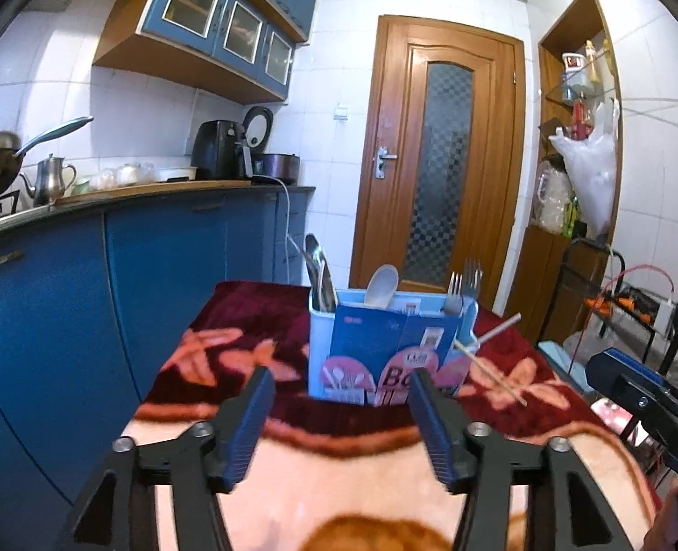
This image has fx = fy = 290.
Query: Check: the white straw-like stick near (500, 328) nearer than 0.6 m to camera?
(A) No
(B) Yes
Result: (B)
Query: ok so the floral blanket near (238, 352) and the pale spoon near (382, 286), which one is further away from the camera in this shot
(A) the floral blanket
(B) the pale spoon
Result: (A)
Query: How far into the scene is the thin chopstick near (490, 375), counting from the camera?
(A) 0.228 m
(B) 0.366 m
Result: (B)
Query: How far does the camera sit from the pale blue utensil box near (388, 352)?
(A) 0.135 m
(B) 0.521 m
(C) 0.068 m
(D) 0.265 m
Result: (D)
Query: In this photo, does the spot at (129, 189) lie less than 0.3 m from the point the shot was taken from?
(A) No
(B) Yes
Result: (A)
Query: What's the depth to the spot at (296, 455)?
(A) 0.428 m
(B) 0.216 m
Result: (B)
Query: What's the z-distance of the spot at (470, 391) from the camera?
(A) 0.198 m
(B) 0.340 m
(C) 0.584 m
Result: (B)
